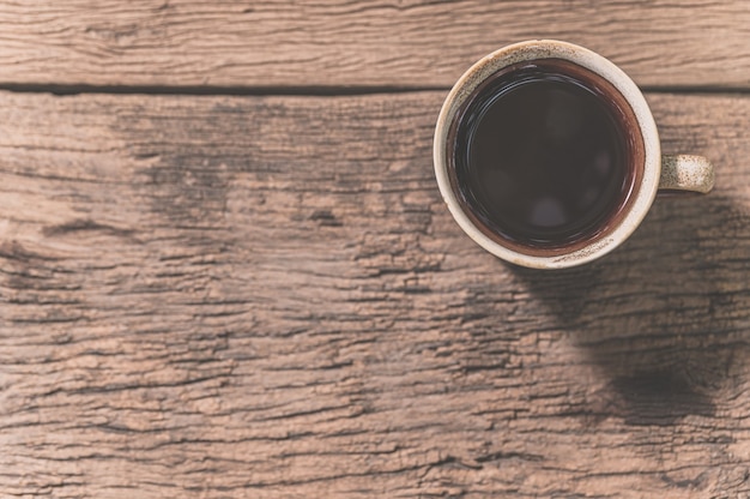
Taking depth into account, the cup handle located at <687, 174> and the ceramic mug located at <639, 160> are 0.8 in apart.
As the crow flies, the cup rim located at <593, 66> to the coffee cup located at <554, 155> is 1.5 in.
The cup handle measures 0.5 in across.
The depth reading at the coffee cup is 19.0 in.
